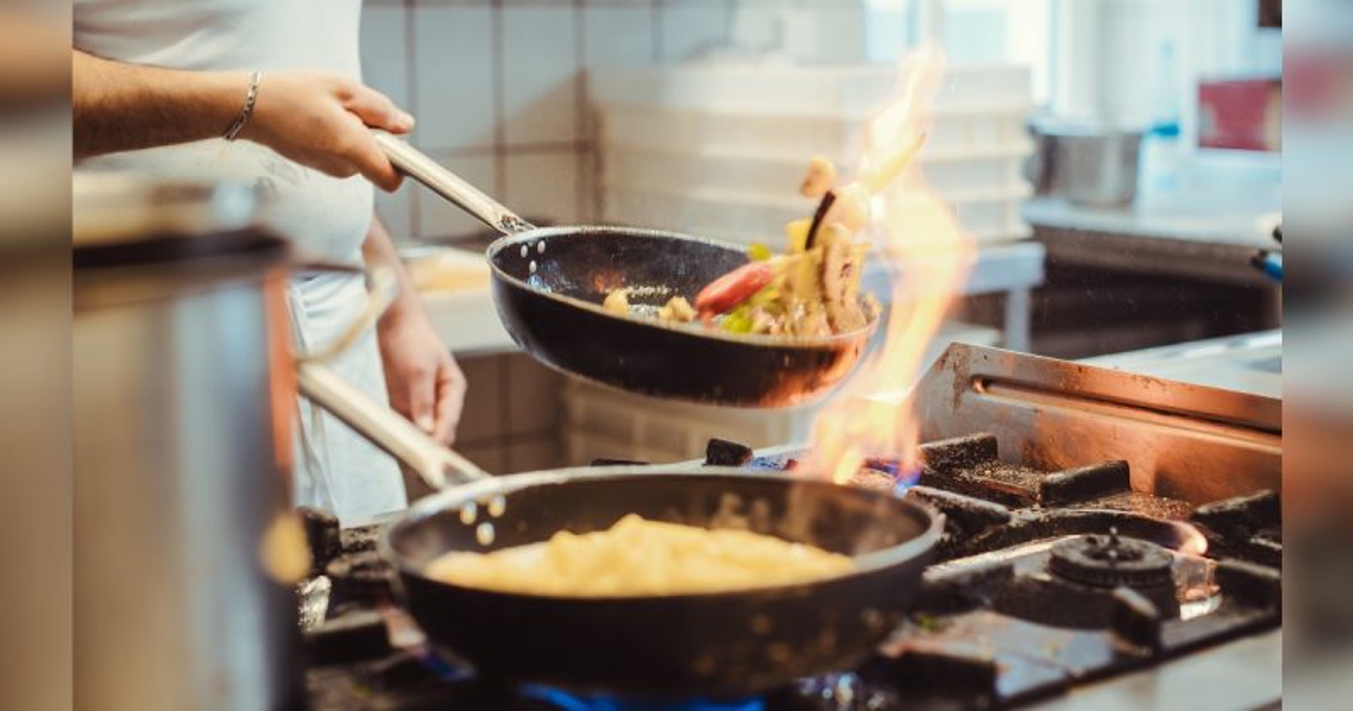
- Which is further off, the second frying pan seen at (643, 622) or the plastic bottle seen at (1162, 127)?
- The plastic bottle.
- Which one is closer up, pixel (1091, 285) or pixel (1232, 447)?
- Pixel (1232, 447).
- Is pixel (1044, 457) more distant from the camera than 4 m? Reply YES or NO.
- NO.
